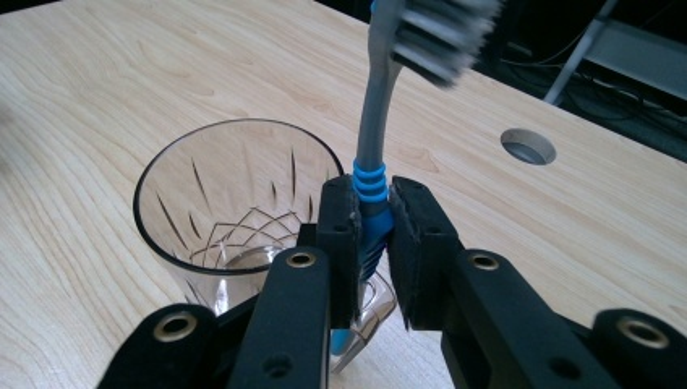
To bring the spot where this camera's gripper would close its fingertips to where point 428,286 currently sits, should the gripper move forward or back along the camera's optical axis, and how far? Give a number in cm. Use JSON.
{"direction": "back", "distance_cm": 3.3}

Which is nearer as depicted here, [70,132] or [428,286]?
[428,286]

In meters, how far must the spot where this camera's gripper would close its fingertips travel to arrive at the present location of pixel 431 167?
0.20

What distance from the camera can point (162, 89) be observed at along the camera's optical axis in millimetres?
337

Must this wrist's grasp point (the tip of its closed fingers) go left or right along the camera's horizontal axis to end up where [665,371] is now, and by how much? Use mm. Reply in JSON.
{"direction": "right", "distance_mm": 36}

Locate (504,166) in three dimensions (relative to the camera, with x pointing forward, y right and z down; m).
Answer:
(0.301, 0.139, -0.024)

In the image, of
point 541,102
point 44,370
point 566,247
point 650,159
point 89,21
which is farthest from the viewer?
point 89,21

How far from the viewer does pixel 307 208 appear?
0.626 ft

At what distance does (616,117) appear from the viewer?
1.59m

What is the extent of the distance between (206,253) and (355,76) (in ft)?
0.84

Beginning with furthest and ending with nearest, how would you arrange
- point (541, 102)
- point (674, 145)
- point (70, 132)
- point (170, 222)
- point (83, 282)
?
1. point (674, 145)
2. point (541, 102)
3. point (70, 132)
4. point (83, 282)
5. point (170, 222)

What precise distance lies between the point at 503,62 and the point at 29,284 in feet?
6.63

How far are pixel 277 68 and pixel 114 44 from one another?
18.5 cm

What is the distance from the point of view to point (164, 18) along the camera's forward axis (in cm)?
43.3

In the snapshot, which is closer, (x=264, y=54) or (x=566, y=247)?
(x=566, y=247)

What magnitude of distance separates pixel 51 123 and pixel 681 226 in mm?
516

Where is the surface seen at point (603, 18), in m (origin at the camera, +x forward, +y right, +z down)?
(1.239, 0.924, -0.622)

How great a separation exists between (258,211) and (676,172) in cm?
36.5

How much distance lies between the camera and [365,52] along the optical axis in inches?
16.29

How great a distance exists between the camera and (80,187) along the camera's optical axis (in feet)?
0.83

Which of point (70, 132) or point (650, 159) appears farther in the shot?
point (650, 159)

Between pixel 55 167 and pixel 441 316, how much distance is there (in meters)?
0.31

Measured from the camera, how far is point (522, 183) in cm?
28.9

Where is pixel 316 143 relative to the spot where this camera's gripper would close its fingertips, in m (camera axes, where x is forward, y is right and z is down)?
(0.042, -0.020, -0.029)

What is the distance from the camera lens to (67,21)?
1.341 feet

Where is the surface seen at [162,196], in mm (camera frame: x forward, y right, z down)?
(140, -72, 1)

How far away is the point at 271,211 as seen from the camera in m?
0.21
